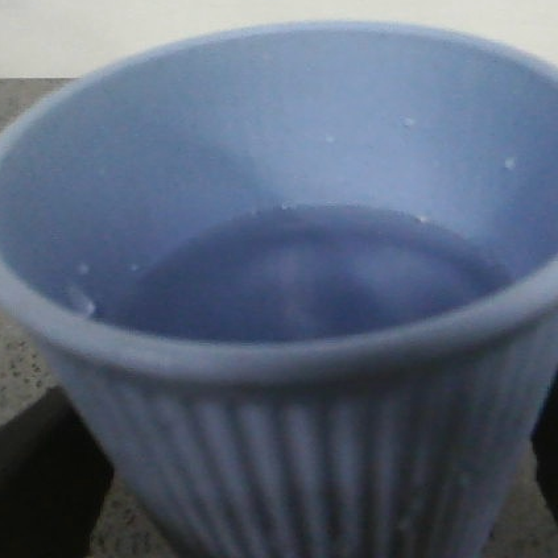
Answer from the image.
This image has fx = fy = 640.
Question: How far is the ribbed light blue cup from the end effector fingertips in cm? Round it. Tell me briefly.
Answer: Close to 6 centimeters.

